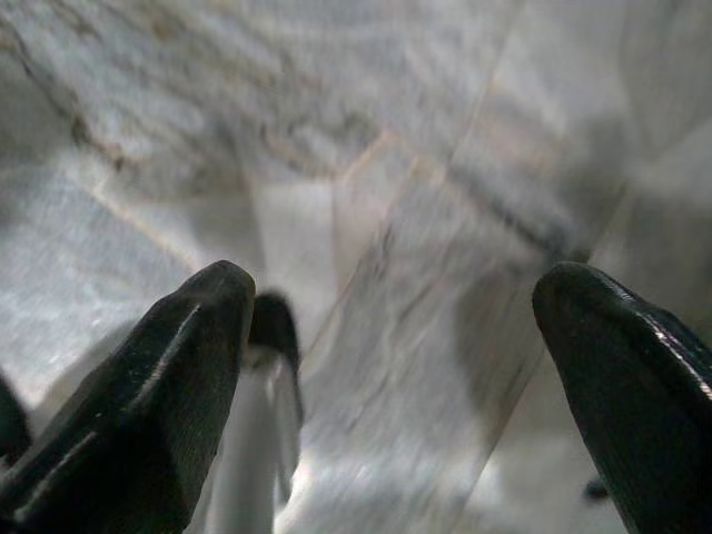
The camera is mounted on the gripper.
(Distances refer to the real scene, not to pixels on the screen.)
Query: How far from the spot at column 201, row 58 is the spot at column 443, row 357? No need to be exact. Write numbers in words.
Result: Fifty-three centimetres.
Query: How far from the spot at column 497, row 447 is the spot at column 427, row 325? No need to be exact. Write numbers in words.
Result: Twenty-one centimetres.
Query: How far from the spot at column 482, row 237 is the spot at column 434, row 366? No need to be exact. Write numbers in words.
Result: Twenty centimetres.
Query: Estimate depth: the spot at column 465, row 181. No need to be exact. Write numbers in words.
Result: Sixty-six centimetres.
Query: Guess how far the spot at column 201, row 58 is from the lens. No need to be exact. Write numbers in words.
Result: Sixty centimetres.
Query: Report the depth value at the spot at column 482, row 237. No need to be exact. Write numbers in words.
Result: Sixty-six centimetres.
